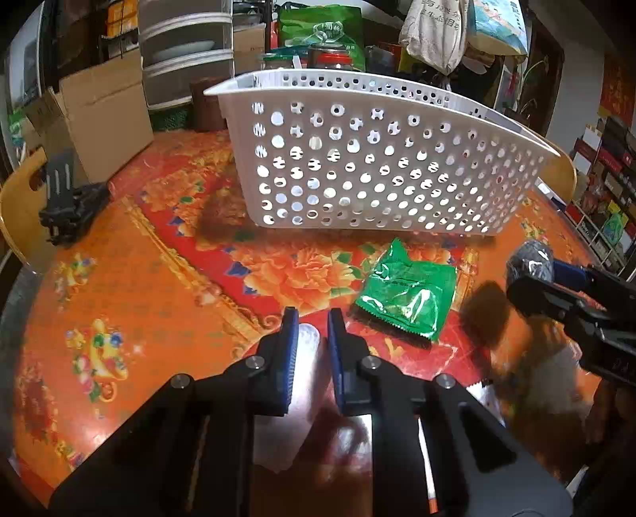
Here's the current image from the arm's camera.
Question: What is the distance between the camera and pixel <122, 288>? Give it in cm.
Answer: 17.9 cm

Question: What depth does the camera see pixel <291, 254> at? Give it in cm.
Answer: 21.5 cm

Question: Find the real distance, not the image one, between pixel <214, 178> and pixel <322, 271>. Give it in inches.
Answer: 8.2 in

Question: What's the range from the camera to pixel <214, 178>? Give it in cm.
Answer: 30.6 cm

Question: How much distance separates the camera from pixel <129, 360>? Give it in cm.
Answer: 13.5 cm

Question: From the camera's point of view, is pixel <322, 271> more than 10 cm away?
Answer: Yes

